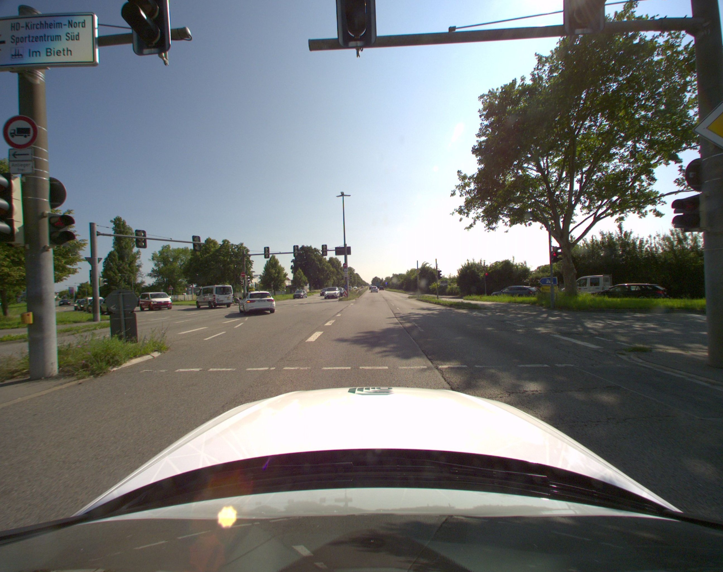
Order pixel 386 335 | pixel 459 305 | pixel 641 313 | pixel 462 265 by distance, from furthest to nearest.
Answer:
pixel 462 265
pixel 459 305
pixel 641 313
pixel 386 335

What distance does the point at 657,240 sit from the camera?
24614 millimetres

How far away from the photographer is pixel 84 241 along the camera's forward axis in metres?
18.8

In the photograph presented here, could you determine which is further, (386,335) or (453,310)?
(453,310)

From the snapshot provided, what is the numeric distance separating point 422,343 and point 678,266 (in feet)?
98.8

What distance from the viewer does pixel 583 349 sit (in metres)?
5.97

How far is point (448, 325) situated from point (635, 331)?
5.13 meters

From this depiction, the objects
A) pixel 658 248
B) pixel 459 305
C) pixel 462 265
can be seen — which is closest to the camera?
pixel 459 305

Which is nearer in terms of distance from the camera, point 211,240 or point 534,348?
point 534,348

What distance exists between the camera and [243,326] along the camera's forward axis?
11.0 metres

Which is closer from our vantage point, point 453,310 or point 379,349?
point 379,349

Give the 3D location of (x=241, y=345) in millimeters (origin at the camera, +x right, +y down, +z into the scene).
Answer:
(-3375, 1625, 7315)

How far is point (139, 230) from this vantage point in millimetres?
20221

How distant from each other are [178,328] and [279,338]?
261 inches

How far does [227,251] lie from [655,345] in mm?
66254

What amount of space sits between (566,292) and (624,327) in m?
9.99

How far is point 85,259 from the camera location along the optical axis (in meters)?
18.0

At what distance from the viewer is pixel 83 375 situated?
4.85m

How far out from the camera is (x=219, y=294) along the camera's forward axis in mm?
26579

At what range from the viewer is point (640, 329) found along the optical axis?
7951mm

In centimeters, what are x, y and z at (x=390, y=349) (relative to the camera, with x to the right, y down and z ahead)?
(58, 154, 650)

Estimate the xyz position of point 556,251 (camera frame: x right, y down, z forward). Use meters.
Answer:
(9.55, -1.63, 13.63)

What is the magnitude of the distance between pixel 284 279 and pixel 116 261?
163 feet
